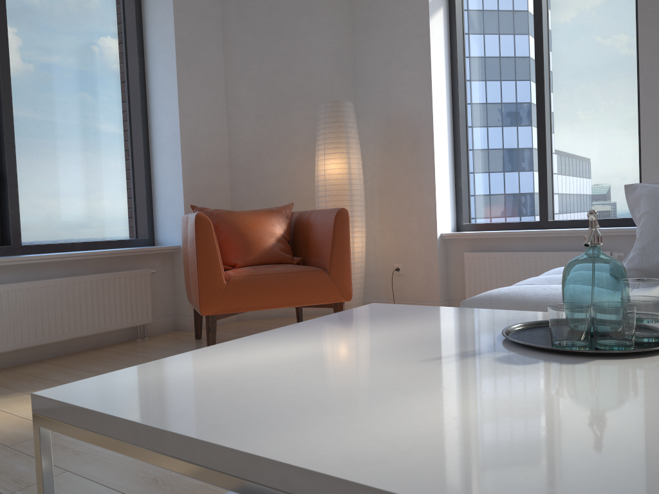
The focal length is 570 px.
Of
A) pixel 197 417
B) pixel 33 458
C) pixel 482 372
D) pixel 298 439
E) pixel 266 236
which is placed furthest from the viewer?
pixel 266 236

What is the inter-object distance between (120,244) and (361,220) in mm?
1671

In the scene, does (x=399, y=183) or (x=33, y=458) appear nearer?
(x=33, y=458)

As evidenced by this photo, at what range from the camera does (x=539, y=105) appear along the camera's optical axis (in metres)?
3.95

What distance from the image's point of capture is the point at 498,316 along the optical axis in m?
1.48

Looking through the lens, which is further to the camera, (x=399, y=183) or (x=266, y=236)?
(x=399, y=183)

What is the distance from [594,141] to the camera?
3.88 meters

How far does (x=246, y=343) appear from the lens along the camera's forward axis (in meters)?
1.27

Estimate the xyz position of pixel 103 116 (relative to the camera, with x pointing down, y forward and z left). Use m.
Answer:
(-0.91, 3.97, 1.57)

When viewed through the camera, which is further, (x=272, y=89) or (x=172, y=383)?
(x=272, y=89)

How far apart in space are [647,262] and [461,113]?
2346 mm

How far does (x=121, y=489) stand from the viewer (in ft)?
5.14

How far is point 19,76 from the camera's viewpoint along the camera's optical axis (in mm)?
3509

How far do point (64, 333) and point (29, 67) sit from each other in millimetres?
1675

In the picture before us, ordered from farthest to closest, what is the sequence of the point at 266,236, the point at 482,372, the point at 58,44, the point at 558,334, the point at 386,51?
the point at 386,51 → the point at 58,44 → the point at 266,236 → the point at 558,334 → the point at 482,372

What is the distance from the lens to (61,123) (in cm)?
372

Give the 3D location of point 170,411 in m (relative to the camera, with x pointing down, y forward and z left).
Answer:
(0.24, 0.82, 0.23)

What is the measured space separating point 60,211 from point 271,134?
62.1 inches

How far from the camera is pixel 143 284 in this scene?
3.72 m

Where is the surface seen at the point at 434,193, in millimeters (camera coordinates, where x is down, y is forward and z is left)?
(-380, 4087, -749)

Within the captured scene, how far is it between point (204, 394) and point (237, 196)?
351cm

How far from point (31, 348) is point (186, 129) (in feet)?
5.64

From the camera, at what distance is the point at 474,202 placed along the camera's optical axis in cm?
440
